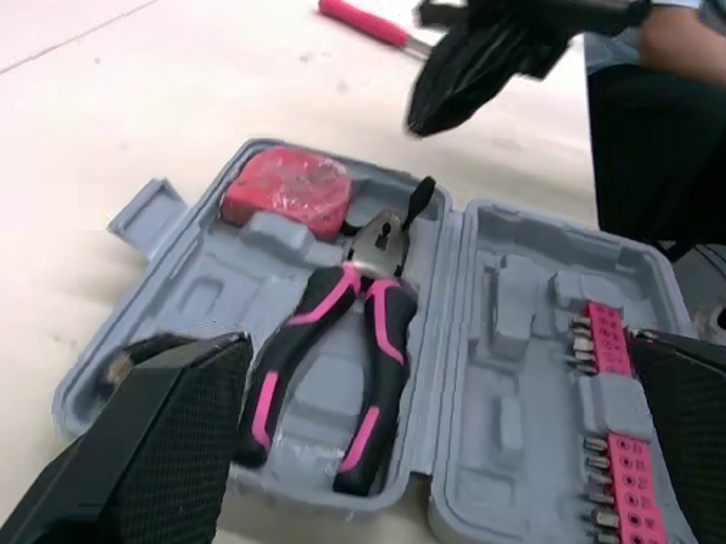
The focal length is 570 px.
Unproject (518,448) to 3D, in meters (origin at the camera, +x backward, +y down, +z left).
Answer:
(-0.208, 0.067, -0.059)

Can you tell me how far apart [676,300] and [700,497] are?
0.238m

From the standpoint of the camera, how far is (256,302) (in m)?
0.240

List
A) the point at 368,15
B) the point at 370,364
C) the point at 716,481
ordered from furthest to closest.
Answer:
the point at 368,15, the point at 370,364, the point at 716,481

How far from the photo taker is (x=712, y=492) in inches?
2.80

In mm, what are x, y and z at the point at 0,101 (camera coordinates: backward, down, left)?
(-352, -101, 216)

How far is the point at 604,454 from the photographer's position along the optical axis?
21.1cm

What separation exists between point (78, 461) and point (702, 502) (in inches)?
3.16

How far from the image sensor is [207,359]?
0.082 meters

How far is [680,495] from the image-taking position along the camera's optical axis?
0.263 feet

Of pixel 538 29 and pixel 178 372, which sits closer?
pixel 178 372

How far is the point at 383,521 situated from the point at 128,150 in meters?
0.258

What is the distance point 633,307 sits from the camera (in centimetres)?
28.6

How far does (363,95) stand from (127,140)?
0.181 metres

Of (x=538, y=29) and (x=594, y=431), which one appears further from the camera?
(x=538, y=29)

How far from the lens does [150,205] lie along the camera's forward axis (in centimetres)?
25.1

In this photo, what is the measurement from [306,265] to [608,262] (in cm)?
17.1

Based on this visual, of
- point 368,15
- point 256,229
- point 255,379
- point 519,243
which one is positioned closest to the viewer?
point 255,379

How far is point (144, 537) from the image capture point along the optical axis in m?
0.062

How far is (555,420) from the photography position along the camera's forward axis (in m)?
0.224

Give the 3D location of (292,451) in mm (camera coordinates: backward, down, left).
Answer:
(-200, 64, 25)

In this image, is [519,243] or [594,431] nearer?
[594,431]

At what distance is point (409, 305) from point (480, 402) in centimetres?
5.3
